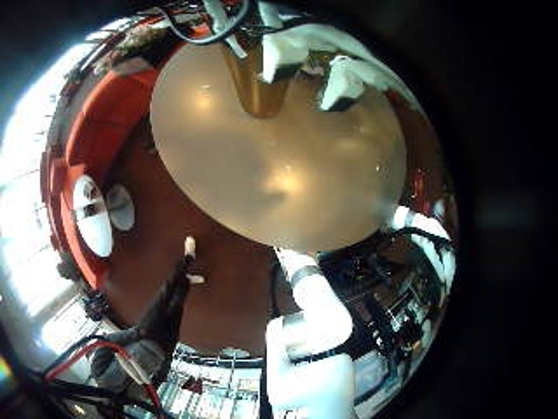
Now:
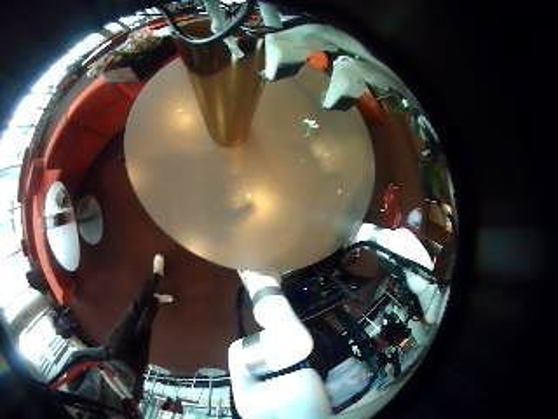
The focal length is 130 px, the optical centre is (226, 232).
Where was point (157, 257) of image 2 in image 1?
[188, 239]
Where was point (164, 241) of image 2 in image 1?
[195, 225]
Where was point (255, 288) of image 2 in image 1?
[294, 268]
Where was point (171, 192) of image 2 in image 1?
[205, 172]
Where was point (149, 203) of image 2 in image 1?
[182, 184]
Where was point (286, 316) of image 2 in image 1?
[327, 296]
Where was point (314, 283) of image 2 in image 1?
[350, 267]
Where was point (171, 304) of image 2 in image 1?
[202, 285]
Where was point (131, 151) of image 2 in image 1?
[158, 134]
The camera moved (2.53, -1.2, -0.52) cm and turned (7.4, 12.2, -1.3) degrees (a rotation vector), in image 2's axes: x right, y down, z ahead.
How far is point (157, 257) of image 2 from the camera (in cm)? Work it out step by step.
Same point in image 1: (188, 239)
Lens distortion: small
With the camera's turn undone = (188, 239) rotated by (-7.4, -12.2, 1.3) degrees = (154, 256)
Parallax in x = 154 - 157 = -3 px, too small to triangulate
Estimated depth ≈ 119.3 cm
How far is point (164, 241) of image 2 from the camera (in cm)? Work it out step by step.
Same point in image 1: (195, 225)
Lens distortion: small
With the camera's turn undone = (195, 225) rotated by (-7.4, -12.2, 1.3) degrees = (164, 241)
Parallax in x = 164 - 164 = 0 px, too small to triangulate
Estimated depth ≈ 118.0 cm
